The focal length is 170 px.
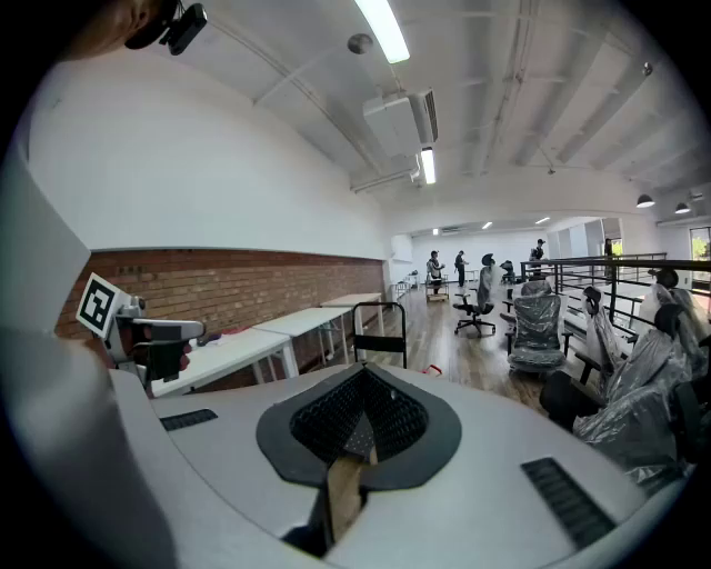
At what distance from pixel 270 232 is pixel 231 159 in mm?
754

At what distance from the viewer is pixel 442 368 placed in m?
1.606

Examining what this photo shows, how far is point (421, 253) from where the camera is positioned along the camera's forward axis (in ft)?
18.985

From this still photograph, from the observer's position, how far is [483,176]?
3.227m

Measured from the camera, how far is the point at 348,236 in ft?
9.085

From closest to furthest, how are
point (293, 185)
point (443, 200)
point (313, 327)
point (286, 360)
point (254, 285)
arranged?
point (286, 360), point (313, 327), point (254, 285), point (293, 185), point (443, 200)

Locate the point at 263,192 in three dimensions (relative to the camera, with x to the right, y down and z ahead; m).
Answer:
(-0.961, -0.869, 1.345)

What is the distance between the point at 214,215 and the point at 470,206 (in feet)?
15.582

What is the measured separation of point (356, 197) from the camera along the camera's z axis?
316.2 centimetres

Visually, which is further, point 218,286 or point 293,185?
point 293,185

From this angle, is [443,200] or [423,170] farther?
[443,200]

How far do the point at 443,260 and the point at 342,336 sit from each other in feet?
16.033

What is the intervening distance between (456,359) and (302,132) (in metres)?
3.484

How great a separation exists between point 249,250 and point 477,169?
15.423 feet

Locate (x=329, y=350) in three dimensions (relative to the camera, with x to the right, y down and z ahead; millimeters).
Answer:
(-491, 932, 2220)

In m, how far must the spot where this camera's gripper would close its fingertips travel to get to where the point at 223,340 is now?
1.290

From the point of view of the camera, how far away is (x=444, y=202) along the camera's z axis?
12.483ft

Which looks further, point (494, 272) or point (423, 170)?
point (423, 170)

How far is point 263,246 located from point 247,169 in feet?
2.416

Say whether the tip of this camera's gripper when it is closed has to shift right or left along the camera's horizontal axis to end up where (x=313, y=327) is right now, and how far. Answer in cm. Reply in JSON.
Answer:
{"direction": "left", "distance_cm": 38.0}

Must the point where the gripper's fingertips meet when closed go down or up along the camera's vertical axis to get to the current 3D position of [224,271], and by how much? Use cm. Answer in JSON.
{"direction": "up", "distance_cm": 15.2}

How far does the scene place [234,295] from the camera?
1205 mm

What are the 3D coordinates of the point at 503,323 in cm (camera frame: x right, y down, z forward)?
(238.3, 68.8, 235.2)

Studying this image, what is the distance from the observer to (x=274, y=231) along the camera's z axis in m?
1.476

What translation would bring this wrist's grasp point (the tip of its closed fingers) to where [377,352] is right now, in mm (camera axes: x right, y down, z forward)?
(178, 891, 2085)

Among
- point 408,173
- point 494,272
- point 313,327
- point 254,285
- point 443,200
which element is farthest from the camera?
point 443,200

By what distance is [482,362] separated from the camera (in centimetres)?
151.6
